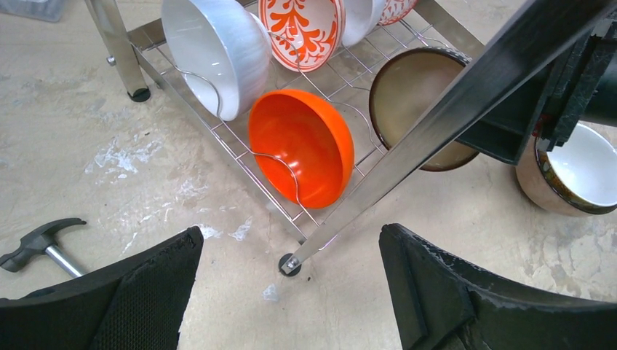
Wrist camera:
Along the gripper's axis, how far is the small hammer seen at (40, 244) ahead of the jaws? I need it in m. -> About 0.060 metres
